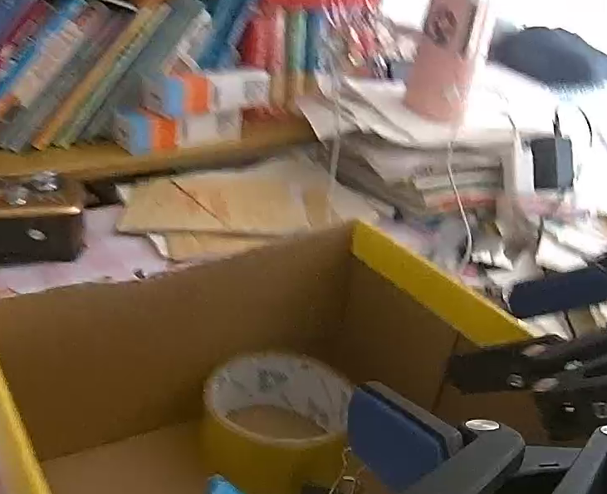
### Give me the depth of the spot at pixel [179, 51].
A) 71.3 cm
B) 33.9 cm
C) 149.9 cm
A

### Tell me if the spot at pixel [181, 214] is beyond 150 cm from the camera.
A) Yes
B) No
B

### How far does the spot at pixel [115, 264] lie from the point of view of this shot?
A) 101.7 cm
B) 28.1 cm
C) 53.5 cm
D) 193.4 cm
C

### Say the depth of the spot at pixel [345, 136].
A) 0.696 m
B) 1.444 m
A

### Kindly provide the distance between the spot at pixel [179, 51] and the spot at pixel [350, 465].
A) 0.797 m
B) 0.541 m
B

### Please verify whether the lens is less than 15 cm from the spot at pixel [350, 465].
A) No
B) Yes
A

